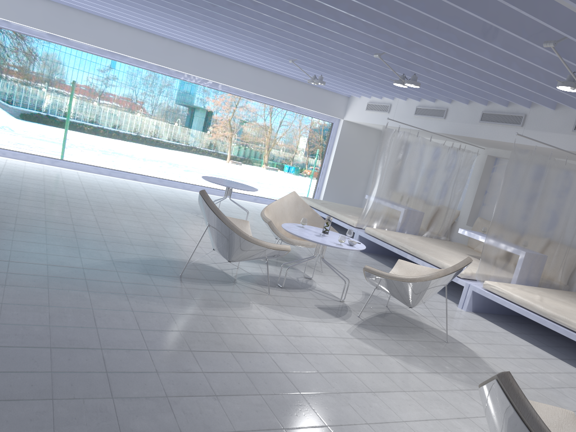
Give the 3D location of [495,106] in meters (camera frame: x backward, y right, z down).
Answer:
(-6.80, 2.82, -1.49)

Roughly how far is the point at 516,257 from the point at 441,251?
1107mm

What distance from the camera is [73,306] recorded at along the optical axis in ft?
10.2

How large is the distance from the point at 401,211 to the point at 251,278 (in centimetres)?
369

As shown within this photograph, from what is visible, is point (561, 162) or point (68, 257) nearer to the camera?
point (68, 257)

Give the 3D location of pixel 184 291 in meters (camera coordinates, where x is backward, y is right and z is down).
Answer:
(-3.86, -0.80, 0.59)

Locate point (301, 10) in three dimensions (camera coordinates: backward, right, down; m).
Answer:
(-4.69, 0.12, -1.93)

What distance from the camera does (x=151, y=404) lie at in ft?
7.53

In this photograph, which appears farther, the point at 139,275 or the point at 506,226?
the point at 506,226

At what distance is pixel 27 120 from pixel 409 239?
283 inches

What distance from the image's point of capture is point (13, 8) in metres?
7.22

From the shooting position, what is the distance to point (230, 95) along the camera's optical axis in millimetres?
10747

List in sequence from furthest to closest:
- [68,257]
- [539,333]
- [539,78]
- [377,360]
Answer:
[539,333], [539,78], [68,257], [377,360]

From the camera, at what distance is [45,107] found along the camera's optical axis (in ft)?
30.4

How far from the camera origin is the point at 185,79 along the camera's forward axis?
866cm

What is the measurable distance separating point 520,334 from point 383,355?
7.40ft

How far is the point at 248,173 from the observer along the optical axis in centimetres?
1136

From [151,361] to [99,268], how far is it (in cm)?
149

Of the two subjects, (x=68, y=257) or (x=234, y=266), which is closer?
(x=68, y=257)

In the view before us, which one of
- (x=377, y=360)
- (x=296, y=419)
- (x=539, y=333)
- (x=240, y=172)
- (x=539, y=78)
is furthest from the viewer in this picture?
(x=240, y=172)

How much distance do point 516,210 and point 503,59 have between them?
1.76 m

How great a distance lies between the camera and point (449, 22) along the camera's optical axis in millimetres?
3756

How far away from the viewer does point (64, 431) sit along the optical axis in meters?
1.97
